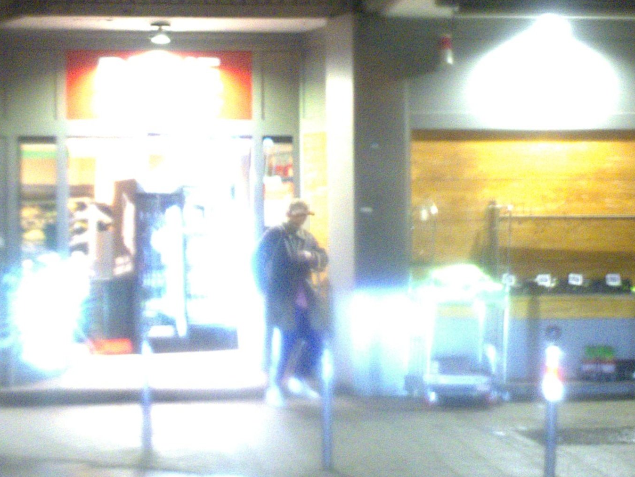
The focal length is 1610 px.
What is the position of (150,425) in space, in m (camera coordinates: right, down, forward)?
(-1.20, 1.34, 11.63)

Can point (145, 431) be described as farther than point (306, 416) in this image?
No

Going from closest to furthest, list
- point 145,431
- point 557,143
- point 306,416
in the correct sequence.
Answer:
point 145,431 < point 306,416 < point 557,143

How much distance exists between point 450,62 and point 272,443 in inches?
184

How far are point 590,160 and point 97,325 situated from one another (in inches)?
194

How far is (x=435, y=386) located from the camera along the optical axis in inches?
559

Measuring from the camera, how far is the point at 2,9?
600 inches

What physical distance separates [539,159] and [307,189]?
2.30 meters

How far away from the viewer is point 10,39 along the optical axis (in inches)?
604

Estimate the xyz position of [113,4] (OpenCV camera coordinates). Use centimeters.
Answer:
(-186, -212, 1472)

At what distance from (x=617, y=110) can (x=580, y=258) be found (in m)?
1.40

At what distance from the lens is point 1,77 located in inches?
605

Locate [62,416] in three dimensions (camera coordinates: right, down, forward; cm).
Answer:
(-215, 149, 1357)

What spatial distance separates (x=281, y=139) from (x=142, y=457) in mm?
5070

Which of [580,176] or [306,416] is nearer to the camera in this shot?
[306,416]

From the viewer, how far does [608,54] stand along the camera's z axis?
1494cm

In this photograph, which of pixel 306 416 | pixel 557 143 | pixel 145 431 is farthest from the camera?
pixel 557 143

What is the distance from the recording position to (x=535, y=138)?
48.9 feet

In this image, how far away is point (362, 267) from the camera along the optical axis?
14.6m

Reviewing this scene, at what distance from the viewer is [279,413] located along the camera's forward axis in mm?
13944

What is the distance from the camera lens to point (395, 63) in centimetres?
1469

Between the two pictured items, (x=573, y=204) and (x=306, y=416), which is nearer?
(x=306, y=416)

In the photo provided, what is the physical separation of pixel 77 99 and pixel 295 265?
9.91 feet
